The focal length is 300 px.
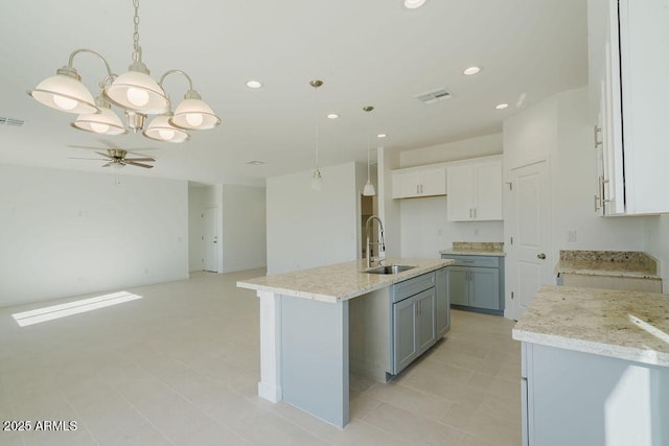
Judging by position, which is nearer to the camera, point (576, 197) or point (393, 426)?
point (393, 426)

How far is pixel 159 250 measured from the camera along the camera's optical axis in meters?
7.62

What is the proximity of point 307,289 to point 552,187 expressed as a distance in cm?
320

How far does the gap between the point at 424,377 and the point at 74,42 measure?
12.7ft

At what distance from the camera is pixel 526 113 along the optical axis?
3779 mm

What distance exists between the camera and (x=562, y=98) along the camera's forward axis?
3.34 metres

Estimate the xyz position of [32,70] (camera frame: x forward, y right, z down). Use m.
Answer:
(2.56, -2.59, -1.31)

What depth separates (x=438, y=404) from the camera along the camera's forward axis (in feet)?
7.41

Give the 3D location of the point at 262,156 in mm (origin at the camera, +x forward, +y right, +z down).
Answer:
(5816, -1398, -1306)

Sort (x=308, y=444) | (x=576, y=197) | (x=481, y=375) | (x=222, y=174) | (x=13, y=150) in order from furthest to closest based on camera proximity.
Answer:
(x=222, y=174) → (x=13, y=150) → (x=576, y=197) → (x=481, y=375) → (x=308, y=444)

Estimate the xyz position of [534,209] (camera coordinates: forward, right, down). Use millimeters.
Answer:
(3730, 2507, -170)

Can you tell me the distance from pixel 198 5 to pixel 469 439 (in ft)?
10.6

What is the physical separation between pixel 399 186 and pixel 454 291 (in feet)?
6.60

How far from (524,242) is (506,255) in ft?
1.15

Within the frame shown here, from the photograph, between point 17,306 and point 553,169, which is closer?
point 553,169

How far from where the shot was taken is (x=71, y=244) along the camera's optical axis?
20.7 ft

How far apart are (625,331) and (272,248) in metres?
7.58

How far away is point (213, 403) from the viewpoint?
2324mm

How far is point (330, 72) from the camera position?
273cm

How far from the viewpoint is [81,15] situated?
1.92m

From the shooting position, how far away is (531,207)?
3.77 meters

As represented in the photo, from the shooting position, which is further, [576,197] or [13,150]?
[13,150]

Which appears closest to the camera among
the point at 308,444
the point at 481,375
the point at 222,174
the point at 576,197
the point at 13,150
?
the point at 308,444
